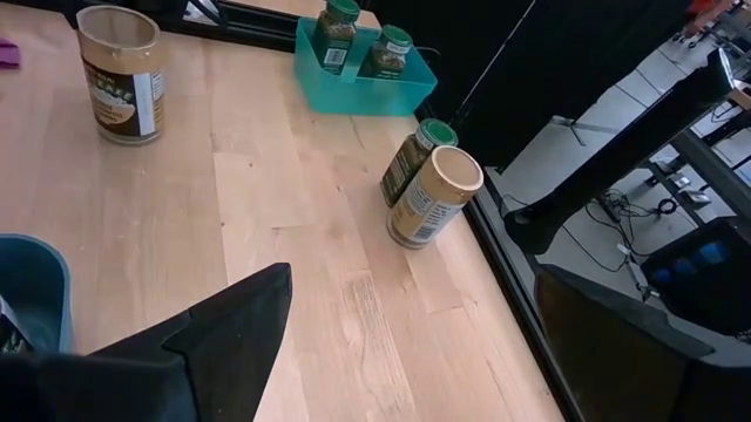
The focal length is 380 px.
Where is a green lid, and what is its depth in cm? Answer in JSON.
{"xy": [394, 34], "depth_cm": 49.3}
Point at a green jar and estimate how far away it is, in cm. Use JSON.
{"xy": [384, 63], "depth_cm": 50.6}
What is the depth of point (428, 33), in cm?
132.6
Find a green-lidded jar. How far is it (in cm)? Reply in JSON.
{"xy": [434, 134], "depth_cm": 39.8}
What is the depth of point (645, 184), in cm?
274.0
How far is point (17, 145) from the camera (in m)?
0.329
